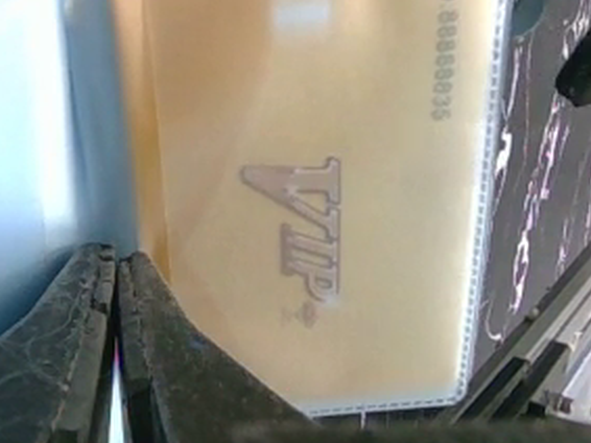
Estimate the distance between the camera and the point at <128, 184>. 131 millimetres
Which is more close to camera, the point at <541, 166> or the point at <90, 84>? the point at <90, 84>
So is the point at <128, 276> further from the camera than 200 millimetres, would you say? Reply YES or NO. NO
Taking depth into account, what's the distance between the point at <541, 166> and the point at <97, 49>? 351 millimetres
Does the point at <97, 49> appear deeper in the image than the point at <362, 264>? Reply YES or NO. NO
